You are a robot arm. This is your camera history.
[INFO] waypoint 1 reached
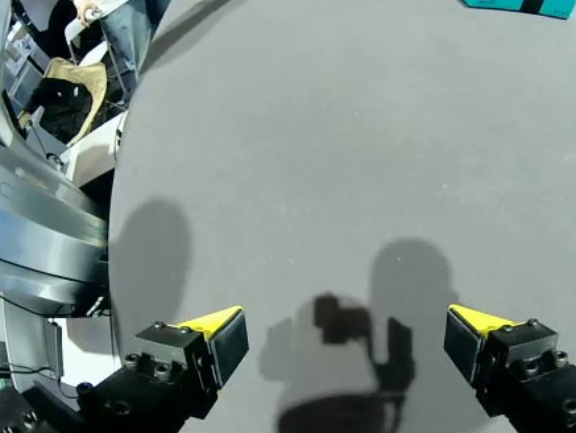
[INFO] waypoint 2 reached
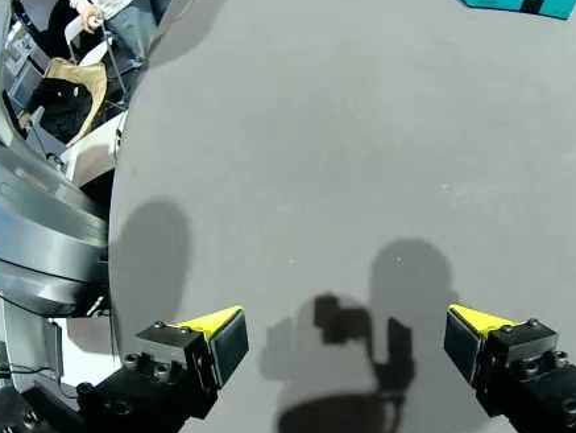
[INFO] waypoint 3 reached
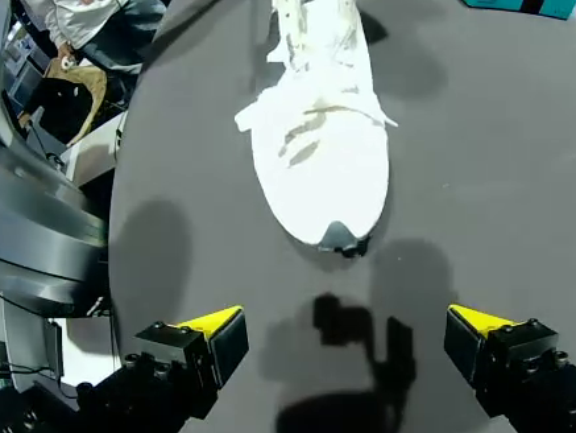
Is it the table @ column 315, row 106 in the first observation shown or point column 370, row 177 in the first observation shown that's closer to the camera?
Point column 370, row 177 in the first observation shown
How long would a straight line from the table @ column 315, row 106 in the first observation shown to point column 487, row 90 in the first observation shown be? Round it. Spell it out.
Twenty-two centimetres
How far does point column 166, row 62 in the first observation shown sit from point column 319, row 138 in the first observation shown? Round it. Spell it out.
Thirty-six centimetres
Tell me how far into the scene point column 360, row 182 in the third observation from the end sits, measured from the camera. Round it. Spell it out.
Twenty-seven centimetres
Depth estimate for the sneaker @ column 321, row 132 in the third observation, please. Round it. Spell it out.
Eighteen centimetres
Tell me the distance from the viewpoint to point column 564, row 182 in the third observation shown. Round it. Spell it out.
Twenty centimetres
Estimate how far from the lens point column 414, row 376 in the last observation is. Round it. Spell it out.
Twenty centimetres
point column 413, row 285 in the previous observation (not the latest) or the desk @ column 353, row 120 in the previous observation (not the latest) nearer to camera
Point column 413, row 285 in the previous observation (not the latest)
